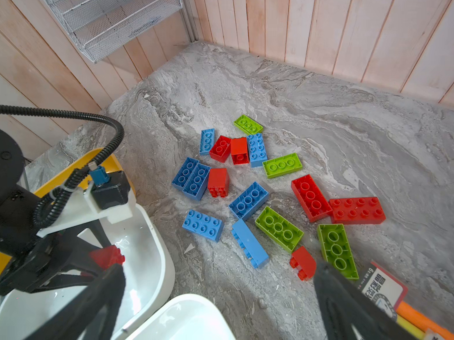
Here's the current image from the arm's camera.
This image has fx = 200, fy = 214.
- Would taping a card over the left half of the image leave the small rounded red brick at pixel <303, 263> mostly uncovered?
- Yes.
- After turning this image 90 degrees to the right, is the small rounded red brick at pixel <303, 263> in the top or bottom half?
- Bottom.
